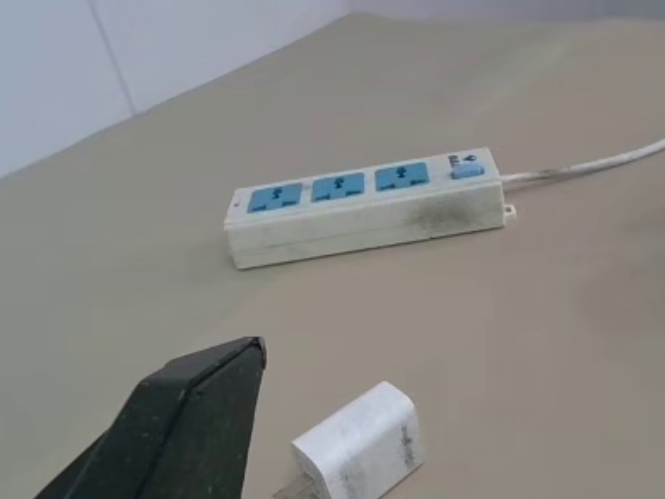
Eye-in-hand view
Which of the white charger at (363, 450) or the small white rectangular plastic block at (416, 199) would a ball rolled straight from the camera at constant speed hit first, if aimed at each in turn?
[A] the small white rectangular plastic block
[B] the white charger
B
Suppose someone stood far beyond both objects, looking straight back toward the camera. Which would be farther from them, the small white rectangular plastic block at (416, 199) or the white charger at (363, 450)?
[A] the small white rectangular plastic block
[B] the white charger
B
